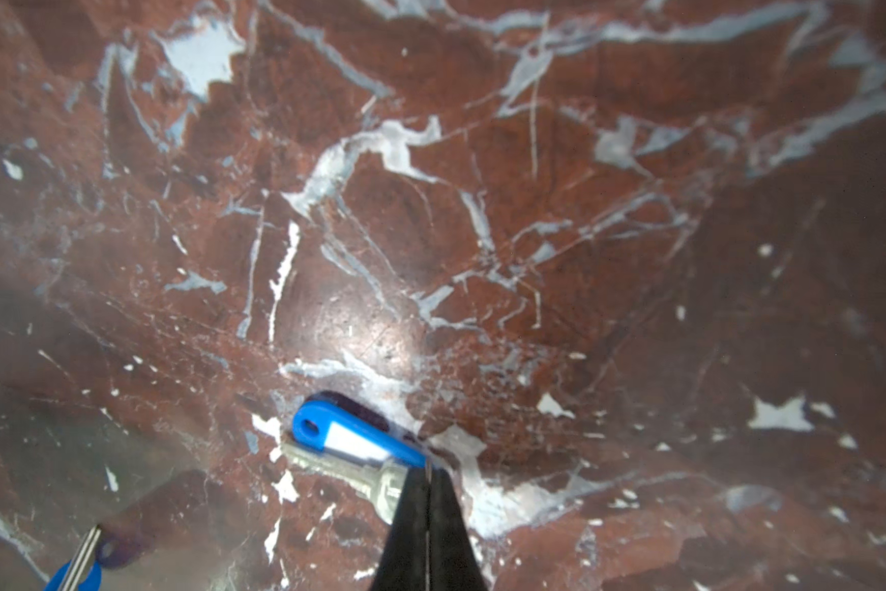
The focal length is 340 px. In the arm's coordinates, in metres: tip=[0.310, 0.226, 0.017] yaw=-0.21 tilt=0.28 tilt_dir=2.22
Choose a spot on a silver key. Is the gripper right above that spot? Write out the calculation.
Silver key: at (376, 483)
Where the gripper would land: (433, 459)
Error right in the image ≈ -0.016 m
Error up in the image ≈ -0.005 m
Image right, in the arm's axes = (cos(yaw), sin(yaw)) = (cos(-0.21), sin(-0.21)) = (0.978, -0.208)
Image up, in the arm's axes = (-sin(yaw), cos(yaw)) = (0.208, 0.978)
Move = error right * image right + error up * image up = -0.016 * (0.978, -0.208) + (-0.005) * (0.208, 0.978) = (-0.017, -0.002) m
Goal = tip + move = (0.310, 0.226) + (-0.017, -0.002) = (0.293, 0.224) m
Length of the move = sqrt((-0.017)^2 + (-0.002)^2) = 0.017 m
Lined up (within 0.02 m)? 0.017 < 0.02, so yes
